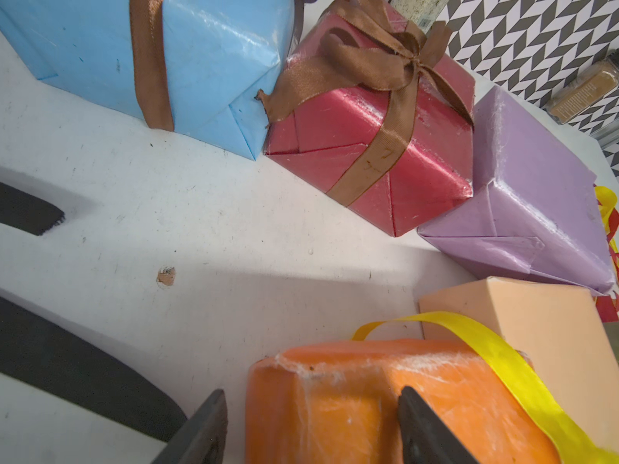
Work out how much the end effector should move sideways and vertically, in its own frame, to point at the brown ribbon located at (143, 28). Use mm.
72 mm left and 118 mm up
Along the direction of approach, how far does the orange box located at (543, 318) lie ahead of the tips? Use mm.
74 mm
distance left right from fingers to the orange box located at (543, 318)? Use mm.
171 mm right
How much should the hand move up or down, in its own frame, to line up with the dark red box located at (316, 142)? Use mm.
65 mm up
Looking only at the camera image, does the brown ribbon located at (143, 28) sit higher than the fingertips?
yes
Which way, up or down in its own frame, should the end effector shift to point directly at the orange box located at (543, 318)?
down
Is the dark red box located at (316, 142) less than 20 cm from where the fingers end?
yes
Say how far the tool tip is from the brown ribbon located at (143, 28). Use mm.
167 mm
